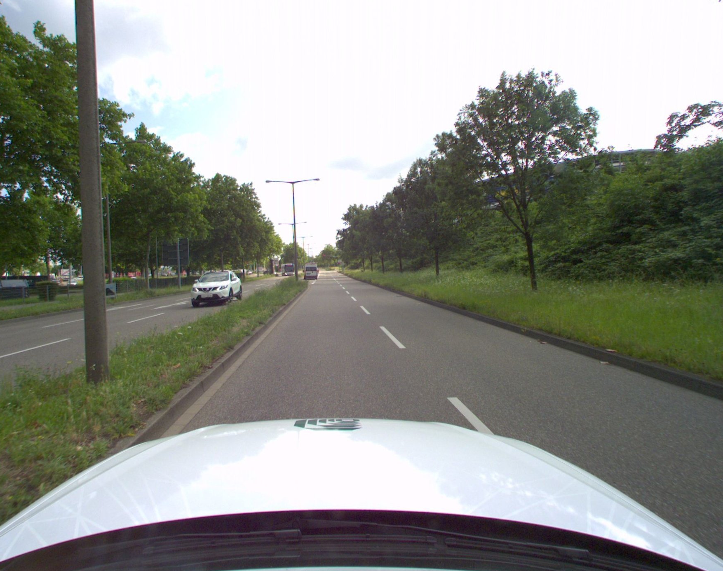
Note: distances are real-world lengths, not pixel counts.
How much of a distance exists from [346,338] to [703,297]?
8.15 metres

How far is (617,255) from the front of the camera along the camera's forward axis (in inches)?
686

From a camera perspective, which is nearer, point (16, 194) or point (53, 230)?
point (16, 194)

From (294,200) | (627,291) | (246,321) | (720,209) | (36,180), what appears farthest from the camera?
(294,200)

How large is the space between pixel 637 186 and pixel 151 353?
2591 centimetres

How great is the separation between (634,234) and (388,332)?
48.5 ft

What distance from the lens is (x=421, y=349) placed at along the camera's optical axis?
774 cm

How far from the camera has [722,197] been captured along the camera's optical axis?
1732 cm

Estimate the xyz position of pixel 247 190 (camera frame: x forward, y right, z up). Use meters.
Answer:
(54.17, -16.28, 13.10)

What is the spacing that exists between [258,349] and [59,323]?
417 inches

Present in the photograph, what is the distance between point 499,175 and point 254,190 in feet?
147

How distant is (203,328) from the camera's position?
7.20m

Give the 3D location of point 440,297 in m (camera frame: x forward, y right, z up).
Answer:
(17.23, 3.15, -0.48)

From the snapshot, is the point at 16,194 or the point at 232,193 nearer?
the point at 16,194

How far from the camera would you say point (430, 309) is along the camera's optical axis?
15.2 m

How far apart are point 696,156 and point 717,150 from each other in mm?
4258

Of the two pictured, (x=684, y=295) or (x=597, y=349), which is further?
(x=684, y=295)

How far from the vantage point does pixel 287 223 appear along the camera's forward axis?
73.0 metres

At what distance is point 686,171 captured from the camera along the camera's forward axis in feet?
62.6

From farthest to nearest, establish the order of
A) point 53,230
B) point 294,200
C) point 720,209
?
1. point 294,200
2. point 53,230
3. point 720,209

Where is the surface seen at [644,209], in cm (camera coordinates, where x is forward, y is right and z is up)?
(2019, 1312, 360)

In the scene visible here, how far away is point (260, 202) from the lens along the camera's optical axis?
55.5 m

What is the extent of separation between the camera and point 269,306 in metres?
14.3
